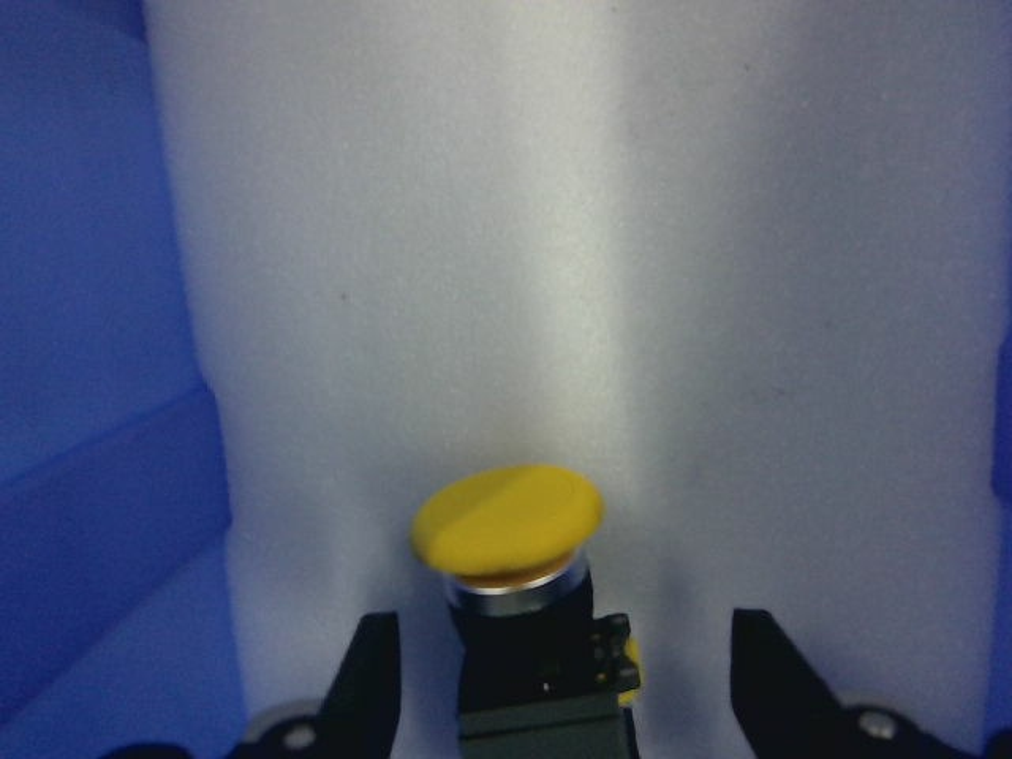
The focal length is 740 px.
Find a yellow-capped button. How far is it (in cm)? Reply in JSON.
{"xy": [517, 521], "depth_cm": 14.7}
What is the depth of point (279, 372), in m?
0.162
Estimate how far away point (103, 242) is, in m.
0.130
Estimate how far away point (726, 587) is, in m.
0.167
